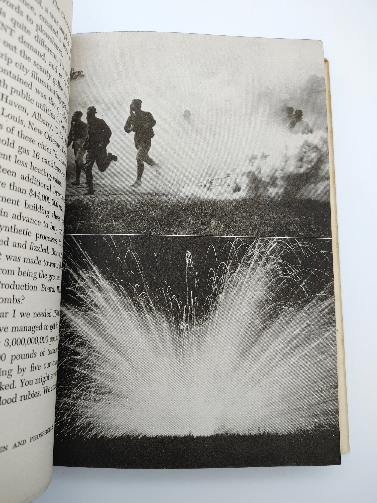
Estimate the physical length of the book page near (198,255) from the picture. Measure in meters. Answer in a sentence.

The actual length of the book page near (198,255) is close to 0.21 m.

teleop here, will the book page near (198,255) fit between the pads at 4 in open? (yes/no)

no

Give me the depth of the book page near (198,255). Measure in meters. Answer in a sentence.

The distance from the camera to the book page near (198,255) is 0.19 m.

